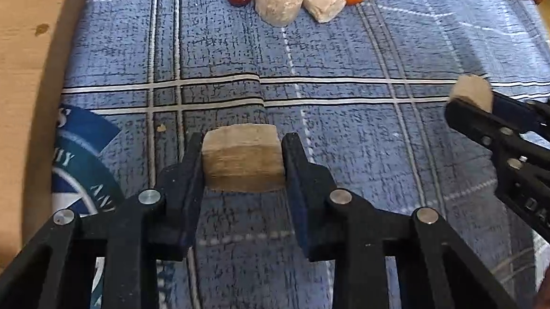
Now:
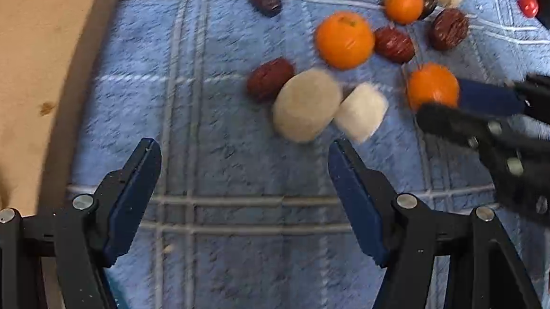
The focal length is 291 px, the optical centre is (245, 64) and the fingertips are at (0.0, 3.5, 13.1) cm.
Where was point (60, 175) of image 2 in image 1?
[56, 79]
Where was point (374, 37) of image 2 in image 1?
out of view
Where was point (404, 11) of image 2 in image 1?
out of view
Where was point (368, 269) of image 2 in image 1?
[347, 137]
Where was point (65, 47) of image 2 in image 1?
out of view
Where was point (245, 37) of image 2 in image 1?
out of view
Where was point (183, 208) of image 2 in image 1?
[171, 90]
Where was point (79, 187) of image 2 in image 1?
[75, 88]
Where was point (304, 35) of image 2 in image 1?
out of view
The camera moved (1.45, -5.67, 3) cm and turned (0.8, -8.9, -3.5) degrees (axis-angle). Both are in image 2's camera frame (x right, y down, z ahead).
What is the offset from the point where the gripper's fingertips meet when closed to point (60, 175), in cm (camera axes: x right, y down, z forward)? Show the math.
Same point in image 1: (56, 79)
Lens distortion: too large to triangulate
Depth by eye ≈ 11.9 cm
Right of the camera ≈ -9.4 cm
Down from the camera ≈ 5.7 cm
Offset = (right, down, depth) - fingertips = (-9.4, 5.7, 11.9) - (0.0, 3.5, 13.1) = (-9.4, 2.2, -1.2) cm
If I closed now, would that point be between the fingertips? no
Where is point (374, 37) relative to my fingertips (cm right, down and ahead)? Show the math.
Same point in image 1: out of view, so can't triangulate
Depth by eye ≈ 18.0 cm
Right of the camera ≈ 8.6 cm
Down from the camera ≈ -1.8 cm
Offset = (right, down, depth) - fingertips = (8.6, -1.8, 18.0) - (0.0, 3.5, 13.1) = (8.6, -5.3, 4.9) cm
If I closed now, would that point be between the fingertips? no
